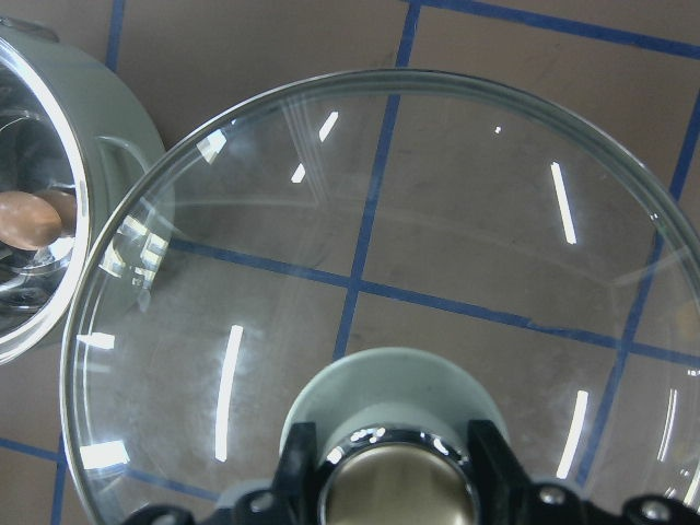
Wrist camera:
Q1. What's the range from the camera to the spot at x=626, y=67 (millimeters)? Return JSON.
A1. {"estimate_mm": 390}

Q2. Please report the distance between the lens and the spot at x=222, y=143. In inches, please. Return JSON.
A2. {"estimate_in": 7.4}

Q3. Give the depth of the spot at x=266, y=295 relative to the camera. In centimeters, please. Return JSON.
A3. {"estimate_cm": 38.1}

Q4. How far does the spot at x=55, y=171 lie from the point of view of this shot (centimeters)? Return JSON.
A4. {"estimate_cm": 40.8}

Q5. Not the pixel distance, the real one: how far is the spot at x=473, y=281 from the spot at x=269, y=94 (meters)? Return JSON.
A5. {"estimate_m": 0.258}

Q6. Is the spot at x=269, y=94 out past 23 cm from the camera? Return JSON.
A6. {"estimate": false}

